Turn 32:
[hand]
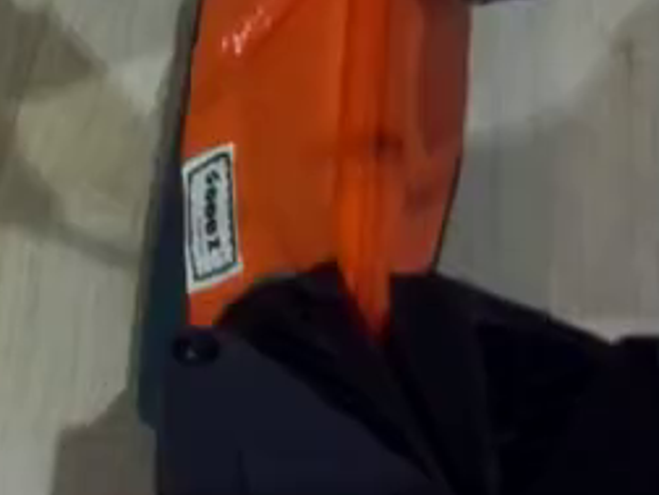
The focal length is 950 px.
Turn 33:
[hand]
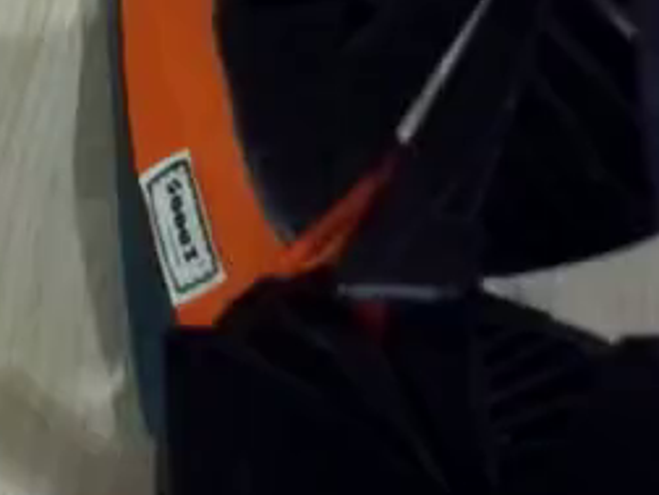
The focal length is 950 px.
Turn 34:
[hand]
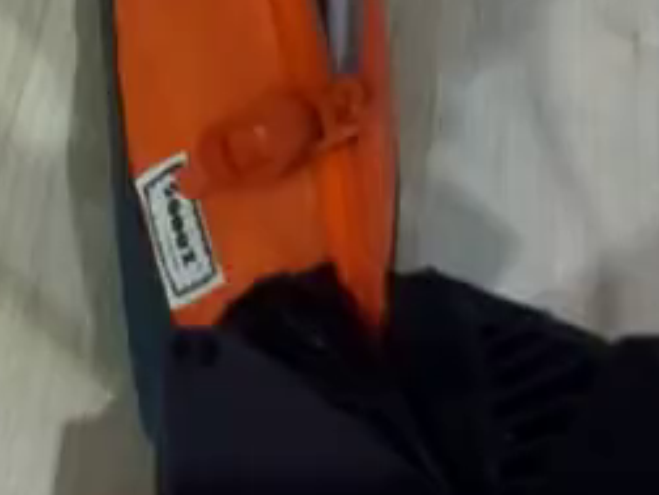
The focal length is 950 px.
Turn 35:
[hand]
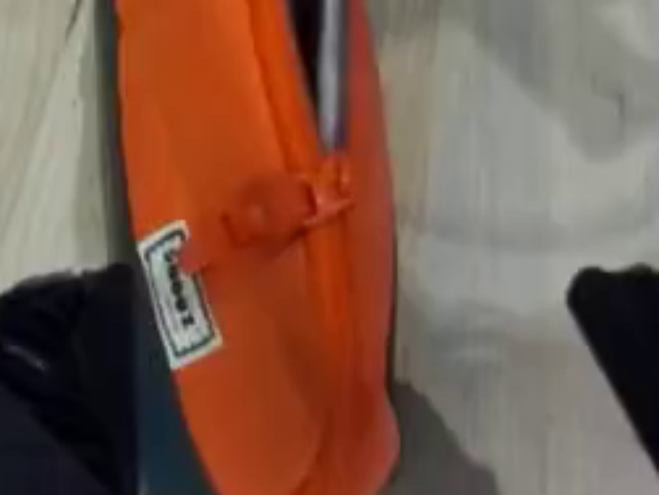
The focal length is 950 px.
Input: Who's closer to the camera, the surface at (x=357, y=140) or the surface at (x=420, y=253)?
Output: the surface at (x=357, y=140)
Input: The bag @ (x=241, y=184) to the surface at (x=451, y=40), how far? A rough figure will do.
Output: 0.17 metres
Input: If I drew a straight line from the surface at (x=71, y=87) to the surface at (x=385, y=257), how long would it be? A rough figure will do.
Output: 0.14 metres
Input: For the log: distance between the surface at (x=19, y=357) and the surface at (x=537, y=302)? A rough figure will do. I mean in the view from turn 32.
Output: 0.17 metres
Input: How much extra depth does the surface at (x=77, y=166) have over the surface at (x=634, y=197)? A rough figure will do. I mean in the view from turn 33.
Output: 0.13 metres
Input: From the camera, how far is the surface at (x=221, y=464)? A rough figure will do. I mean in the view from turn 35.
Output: 0.25 metres
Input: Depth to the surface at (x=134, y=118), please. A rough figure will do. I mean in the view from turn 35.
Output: 0.27 metres
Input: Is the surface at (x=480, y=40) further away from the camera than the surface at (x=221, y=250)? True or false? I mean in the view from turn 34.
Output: true
